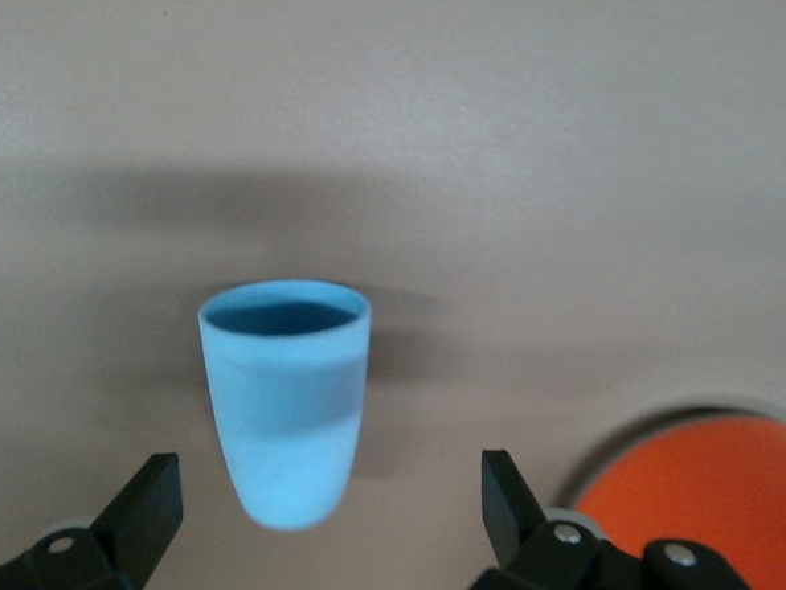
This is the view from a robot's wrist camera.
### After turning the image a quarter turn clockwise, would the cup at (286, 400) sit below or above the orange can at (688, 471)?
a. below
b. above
b. above

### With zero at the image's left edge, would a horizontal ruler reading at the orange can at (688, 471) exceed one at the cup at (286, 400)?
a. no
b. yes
b. yes

